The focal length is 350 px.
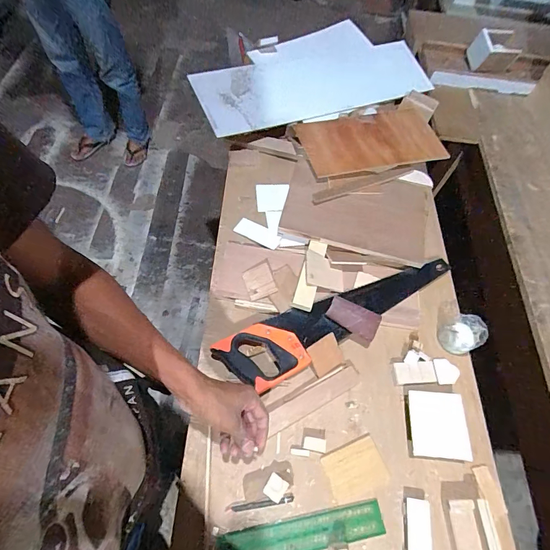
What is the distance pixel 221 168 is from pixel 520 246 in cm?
138.1

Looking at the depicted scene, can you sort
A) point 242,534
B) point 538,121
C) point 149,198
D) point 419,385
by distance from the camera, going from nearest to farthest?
point 242,534
point 419,385
point 538,121
point 149,198

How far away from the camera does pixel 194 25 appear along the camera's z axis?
7.129 ft

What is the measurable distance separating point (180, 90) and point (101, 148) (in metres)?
0.511

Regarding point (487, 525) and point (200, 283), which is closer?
point (487, 525)

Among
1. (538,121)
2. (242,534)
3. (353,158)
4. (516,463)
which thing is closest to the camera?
(242,534)

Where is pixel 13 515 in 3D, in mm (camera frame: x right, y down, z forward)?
(-171, 157, 230)

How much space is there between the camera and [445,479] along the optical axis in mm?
583

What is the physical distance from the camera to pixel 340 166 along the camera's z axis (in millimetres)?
842

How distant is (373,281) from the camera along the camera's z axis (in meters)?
0.733

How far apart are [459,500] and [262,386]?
0.354 meters

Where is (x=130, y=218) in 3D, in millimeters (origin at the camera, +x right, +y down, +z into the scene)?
(-678, -267, 1653)

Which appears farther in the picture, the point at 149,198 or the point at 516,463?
the point at 149,198

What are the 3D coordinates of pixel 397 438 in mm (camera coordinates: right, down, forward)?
(214, 285, 611)

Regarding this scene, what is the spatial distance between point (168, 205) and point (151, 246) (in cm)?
23.0

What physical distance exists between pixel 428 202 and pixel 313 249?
1.044 ft

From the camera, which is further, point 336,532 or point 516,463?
point 516,463

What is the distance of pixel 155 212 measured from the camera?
1.665 meters

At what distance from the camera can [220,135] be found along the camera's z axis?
32.69 inches

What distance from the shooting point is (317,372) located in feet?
2.097

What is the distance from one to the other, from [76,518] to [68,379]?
12.7cm

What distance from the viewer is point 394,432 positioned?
61.6 centimetres

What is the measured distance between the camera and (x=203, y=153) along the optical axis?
5.936ft
